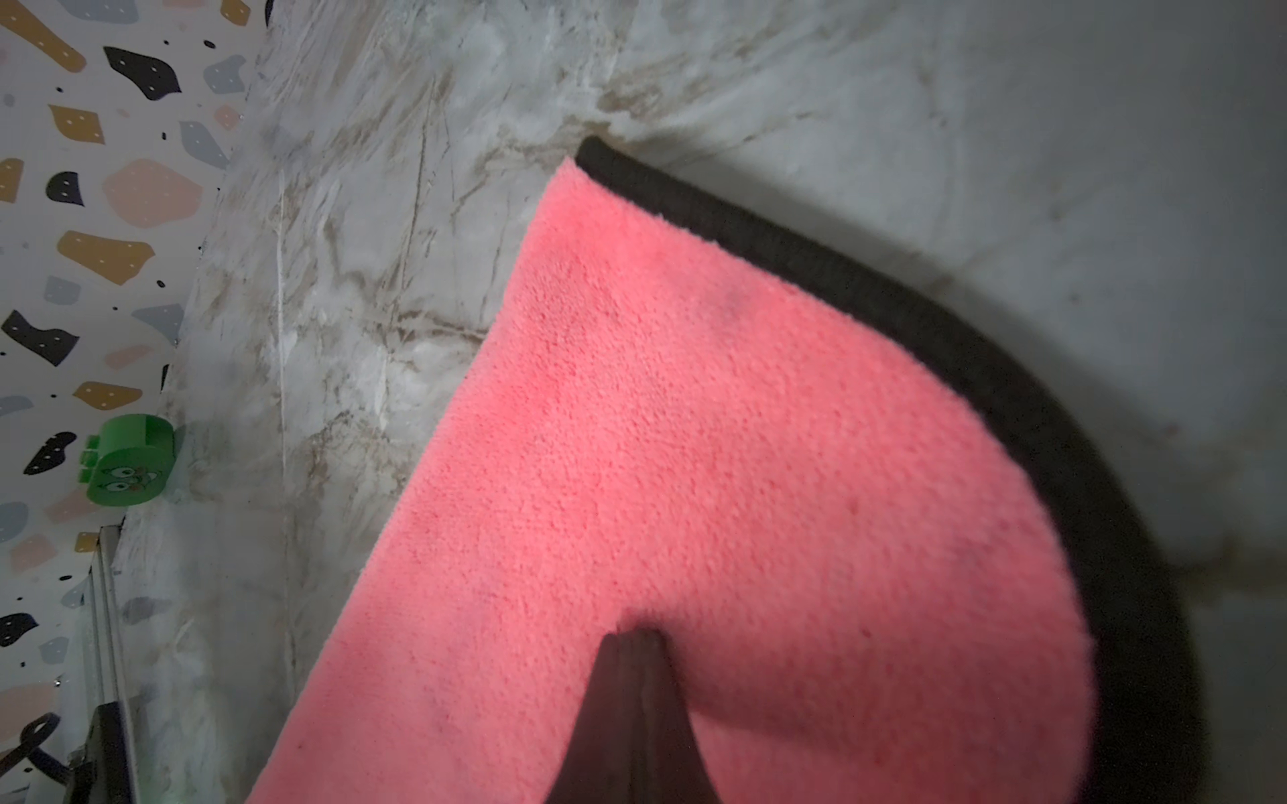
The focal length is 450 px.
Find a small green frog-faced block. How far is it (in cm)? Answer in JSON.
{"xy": [127, 459], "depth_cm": 31.9}
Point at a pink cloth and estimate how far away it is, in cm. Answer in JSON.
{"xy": [699, 461], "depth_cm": 9.3}
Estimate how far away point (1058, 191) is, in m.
0.072
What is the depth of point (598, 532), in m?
0.103
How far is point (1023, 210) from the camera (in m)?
0.074
